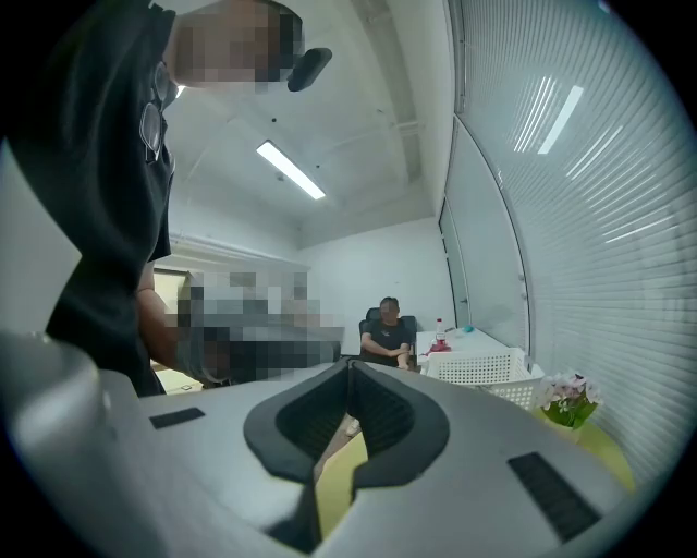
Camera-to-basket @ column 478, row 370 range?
0.5 m
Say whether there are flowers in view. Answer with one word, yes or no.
Yes
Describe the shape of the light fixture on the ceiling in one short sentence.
It is a long, thin rectangle.
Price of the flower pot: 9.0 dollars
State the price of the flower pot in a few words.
9.0 dollars
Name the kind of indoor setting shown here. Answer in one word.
Office
